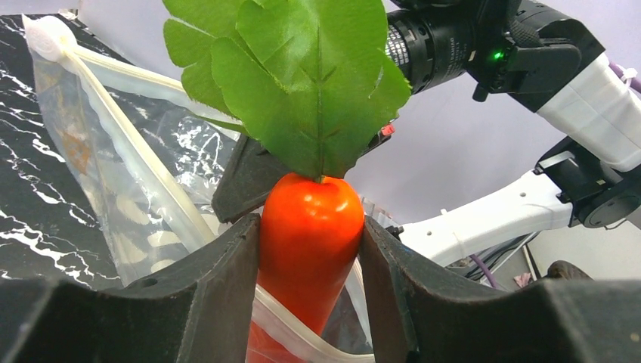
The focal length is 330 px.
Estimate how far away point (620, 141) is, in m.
0.310
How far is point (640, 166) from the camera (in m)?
0.331
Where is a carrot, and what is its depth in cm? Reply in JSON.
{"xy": [312, 219], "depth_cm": 12.1}
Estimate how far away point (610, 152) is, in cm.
32.0
